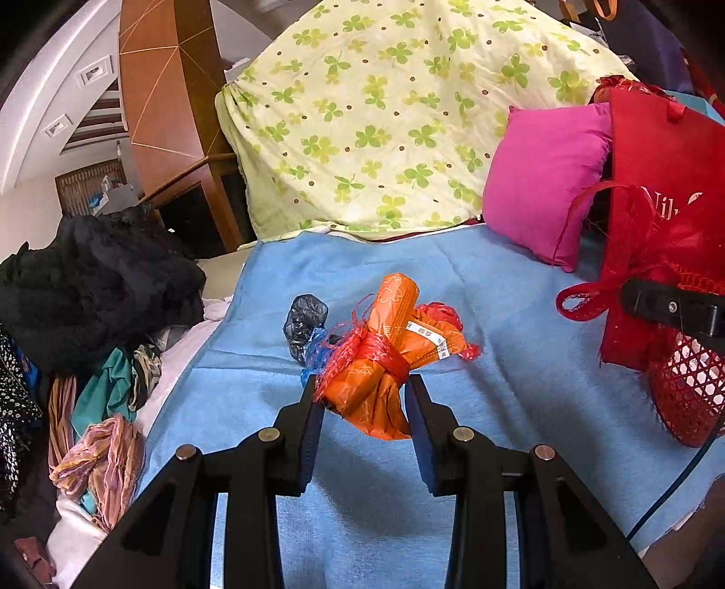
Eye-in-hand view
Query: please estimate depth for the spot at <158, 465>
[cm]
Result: 29.4 cm
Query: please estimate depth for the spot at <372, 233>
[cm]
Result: 85.9 cm
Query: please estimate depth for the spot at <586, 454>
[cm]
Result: 17.9 cm
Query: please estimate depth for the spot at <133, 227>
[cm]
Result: 77.9 cm
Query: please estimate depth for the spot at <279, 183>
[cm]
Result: 103.9 cm
